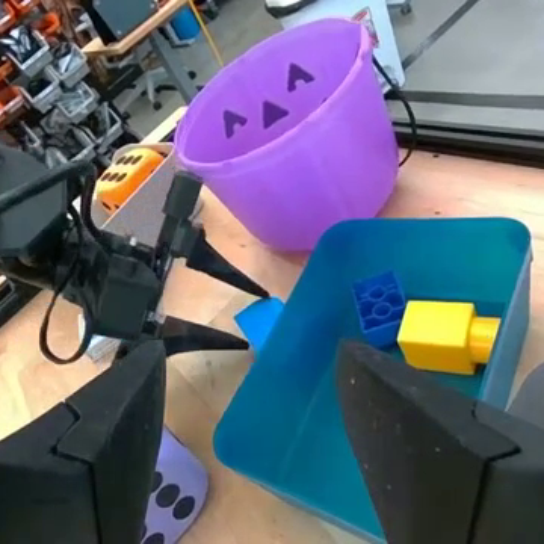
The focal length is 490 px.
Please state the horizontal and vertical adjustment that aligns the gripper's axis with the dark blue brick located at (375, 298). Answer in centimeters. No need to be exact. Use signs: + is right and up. (11, -8)
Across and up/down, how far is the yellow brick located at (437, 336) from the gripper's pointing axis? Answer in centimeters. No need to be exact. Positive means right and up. (12, -8)
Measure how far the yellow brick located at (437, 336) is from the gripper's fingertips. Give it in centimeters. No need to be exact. 21
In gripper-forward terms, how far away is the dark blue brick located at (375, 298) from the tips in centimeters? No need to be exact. 21
